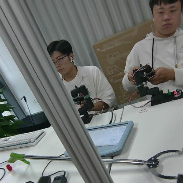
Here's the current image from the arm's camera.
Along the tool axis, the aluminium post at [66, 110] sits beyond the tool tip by 268mm.
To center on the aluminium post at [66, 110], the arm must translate left.
